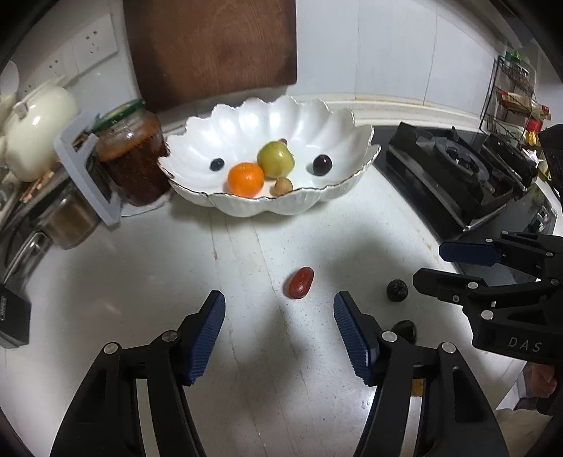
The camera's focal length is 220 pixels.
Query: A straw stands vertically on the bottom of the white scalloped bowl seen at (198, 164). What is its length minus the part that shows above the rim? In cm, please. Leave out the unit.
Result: 6.2
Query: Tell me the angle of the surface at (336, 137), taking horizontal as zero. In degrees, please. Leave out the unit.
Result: 48
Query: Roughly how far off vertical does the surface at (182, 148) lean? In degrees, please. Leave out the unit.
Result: 33
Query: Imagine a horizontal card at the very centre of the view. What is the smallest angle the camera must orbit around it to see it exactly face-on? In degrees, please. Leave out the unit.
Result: 39
